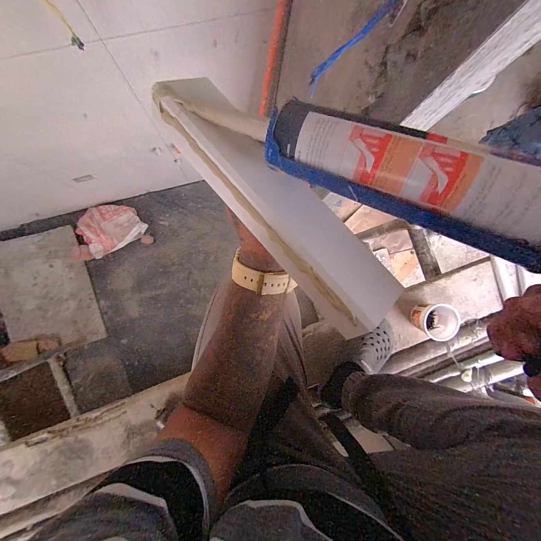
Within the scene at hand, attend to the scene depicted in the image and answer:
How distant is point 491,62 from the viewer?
0.386 m

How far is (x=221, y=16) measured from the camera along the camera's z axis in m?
0.800

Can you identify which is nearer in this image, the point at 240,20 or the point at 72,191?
the point at 240,20

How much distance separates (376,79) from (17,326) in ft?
7.947

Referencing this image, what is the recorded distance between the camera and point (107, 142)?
1.531 meters

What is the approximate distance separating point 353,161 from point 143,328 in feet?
7.076

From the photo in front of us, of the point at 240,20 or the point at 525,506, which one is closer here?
the point at 525,506

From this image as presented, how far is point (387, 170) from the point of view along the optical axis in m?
0.163

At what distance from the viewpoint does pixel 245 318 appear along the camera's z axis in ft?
0.920

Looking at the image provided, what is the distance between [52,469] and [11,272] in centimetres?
154.7

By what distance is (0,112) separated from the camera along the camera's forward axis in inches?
44.46

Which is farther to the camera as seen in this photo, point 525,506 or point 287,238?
point 525,506

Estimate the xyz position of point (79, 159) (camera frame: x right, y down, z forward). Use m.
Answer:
(-1.109, -0.645, 1.506)

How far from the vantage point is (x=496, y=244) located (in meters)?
0.161

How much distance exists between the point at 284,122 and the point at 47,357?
2.171m

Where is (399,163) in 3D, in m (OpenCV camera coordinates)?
(0.079, -0.065, 0.158)

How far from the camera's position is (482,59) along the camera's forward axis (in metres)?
0.371

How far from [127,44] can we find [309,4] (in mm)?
558

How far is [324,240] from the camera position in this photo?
213 millimetres

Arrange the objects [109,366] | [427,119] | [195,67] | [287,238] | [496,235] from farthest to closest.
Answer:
1. [109,366]
2. [195,67]
3. [427,119]
4. [287,238]
5. [496,235]

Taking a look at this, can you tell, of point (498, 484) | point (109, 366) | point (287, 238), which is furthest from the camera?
point (109, 366)

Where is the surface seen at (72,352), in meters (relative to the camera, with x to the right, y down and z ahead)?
(-1.346, 0.555, 1.769)

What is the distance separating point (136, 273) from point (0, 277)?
76.5cm
